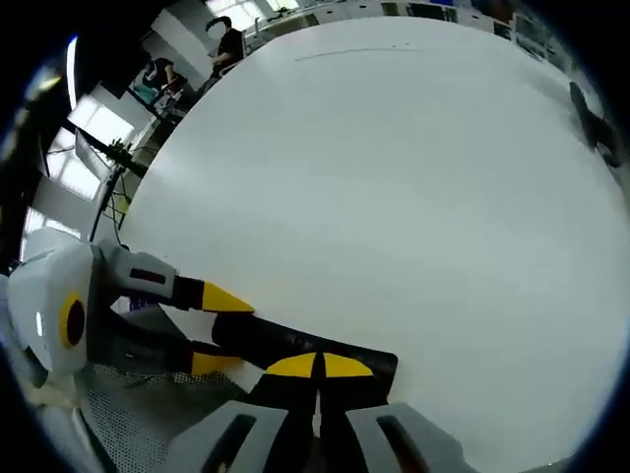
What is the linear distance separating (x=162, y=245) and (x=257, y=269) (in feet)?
0.708

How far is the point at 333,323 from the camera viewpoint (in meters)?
0.144

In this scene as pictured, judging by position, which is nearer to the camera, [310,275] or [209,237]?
[310,275]

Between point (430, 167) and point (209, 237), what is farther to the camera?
point (209, 237)

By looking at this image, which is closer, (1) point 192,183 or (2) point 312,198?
(2) point 312,198

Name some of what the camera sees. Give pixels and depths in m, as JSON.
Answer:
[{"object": "remote control", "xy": [276, 340], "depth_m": 0.145}]

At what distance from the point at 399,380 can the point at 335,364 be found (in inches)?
2.55

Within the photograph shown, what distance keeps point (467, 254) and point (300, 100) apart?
0.963ft

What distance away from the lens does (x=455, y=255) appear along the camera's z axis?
4.89 inches

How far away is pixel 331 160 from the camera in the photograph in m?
0.188

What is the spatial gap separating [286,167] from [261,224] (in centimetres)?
6.9

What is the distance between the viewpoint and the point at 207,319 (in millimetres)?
189

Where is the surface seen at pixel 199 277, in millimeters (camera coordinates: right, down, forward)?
(-134, 28, 210)

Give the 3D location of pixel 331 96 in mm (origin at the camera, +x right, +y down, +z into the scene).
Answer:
(21, -216, 226)

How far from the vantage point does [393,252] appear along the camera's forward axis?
0.143 meters

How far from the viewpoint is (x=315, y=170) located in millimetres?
191

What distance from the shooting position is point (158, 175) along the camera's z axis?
0.394 metres

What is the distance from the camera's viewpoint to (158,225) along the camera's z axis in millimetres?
299
